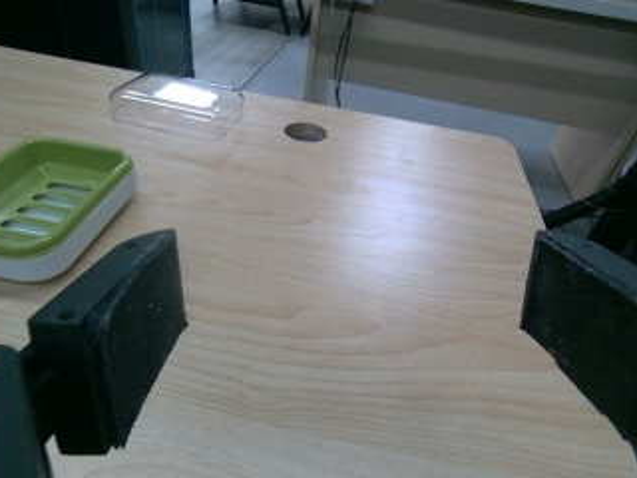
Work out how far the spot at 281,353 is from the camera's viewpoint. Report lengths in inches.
It's roughly 10.1 in from the lens.
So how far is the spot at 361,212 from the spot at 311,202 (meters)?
Just about 0.044 m.
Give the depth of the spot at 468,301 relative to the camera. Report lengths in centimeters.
30.2 cm, roughly.
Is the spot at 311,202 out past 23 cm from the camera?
yes
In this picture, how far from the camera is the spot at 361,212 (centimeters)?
I'd estimate 37.6 cm.
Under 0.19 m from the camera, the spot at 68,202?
no
